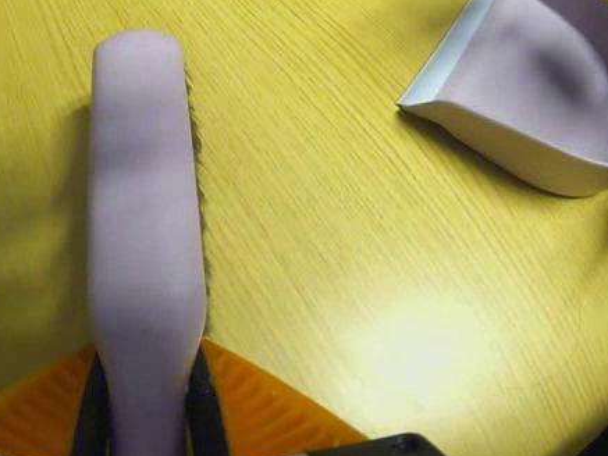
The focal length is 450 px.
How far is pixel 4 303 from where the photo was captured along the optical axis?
145 millimetres

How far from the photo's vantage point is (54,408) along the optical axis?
0.10 m

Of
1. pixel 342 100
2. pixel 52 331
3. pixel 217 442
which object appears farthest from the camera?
pixel 342 100

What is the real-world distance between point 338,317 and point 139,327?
8.7cm

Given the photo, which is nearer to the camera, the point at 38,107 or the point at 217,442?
the point at 217,442

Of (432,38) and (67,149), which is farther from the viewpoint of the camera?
(432,38)

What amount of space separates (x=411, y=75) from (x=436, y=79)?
15mm

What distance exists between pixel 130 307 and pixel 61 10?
8.24 inches

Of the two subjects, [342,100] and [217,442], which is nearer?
[217,442]

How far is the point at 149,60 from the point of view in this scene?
12.7 centimetres

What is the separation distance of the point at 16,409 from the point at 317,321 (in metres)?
0.11

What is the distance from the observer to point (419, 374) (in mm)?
174

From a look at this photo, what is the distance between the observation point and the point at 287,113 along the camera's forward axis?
0.658ft

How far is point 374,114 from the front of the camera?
211 millimetres

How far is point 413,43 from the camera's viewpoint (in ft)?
0.77

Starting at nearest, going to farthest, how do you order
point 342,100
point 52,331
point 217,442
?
point 217,442 → point 52,331 → point 342,100

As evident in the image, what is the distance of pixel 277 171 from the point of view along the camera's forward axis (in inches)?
7.44

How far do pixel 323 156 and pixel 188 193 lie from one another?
8.8 cm

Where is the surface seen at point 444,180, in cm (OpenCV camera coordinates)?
(6.9, -2.2, 20.7)

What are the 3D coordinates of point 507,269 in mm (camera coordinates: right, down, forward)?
(100, 26, 199)

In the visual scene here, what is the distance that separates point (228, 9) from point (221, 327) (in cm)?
18.9

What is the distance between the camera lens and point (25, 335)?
0.14 meters

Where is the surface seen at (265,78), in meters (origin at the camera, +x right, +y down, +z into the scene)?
(-0.016, -0.082, 0.205)
